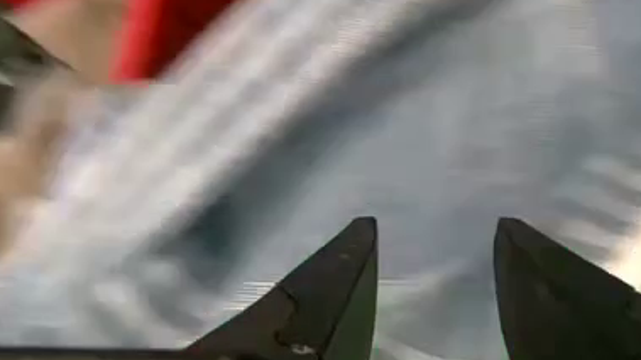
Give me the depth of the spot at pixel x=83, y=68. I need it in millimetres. It's 464 millimetres away.
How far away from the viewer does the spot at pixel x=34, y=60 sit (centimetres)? About 50.6 centimetres.
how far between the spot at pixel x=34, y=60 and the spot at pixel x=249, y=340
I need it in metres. About 0.522 metres apart.
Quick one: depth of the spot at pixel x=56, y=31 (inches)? Roughly 18.1 inches from the viewpoint.
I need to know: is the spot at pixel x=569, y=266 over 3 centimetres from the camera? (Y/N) Y
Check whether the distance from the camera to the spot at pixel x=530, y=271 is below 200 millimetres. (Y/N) Y
